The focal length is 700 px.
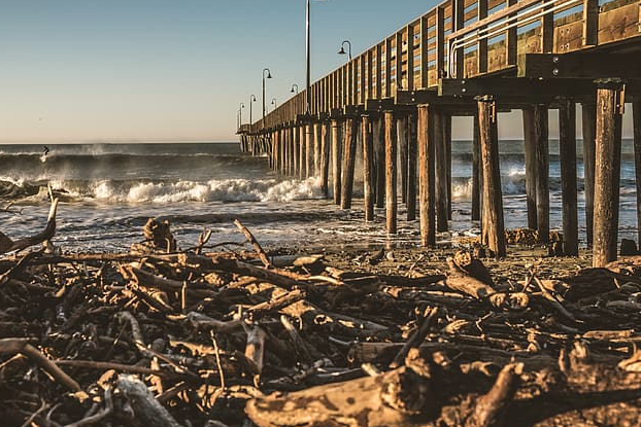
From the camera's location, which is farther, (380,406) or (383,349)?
(383,349)

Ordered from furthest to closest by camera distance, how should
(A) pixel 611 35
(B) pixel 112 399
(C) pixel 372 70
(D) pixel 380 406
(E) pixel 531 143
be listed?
(C) pixel 372 70
(E) pixel 531 143
(A) pixel 611 35
(B) pixel 112 399
(D) pixel 380 406

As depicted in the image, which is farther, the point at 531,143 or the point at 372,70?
the point at 372,70

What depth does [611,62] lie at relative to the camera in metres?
8.16

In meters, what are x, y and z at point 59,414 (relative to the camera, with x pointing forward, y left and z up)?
(2.83, 1.08, -0.83)

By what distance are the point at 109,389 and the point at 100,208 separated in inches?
850

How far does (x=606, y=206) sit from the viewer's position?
837cm

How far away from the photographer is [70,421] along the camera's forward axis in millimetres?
2800

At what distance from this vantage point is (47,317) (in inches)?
160

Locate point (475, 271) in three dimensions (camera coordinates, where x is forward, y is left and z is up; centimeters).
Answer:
(520, -112, -42)

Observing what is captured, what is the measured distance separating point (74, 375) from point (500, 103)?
35.3 feet

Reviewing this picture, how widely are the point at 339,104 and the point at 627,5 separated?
13.7 meters

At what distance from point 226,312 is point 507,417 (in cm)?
241

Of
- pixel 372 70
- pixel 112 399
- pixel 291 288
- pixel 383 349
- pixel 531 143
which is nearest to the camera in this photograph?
pixel 112 399

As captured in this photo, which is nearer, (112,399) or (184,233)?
(112,399)

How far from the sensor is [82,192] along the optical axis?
2999cm

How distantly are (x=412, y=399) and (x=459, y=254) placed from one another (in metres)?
3.14

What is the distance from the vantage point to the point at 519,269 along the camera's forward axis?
956 cm

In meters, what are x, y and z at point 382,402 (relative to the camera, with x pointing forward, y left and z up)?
(2.29, -0.20, -0.62)

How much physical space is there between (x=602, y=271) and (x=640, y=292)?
0.33m

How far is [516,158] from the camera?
2850 inches

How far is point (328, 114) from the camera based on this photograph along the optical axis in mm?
22072

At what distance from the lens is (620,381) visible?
2.31 meters
